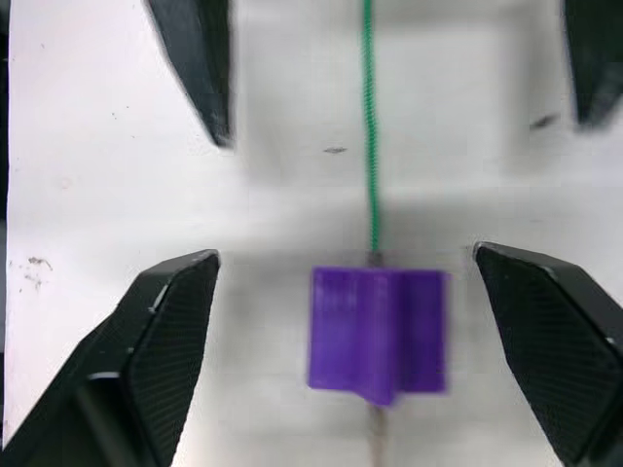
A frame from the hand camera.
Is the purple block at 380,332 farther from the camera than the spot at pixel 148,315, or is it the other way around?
purple block at 380,332
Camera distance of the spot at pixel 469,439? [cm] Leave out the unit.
9.1
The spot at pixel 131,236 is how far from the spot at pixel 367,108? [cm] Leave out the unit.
8.0
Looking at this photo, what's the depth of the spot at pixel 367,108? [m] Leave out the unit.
0.112
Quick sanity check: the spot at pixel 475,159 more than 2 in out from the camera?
yep
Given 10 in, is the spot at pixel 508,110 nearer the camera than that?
yep
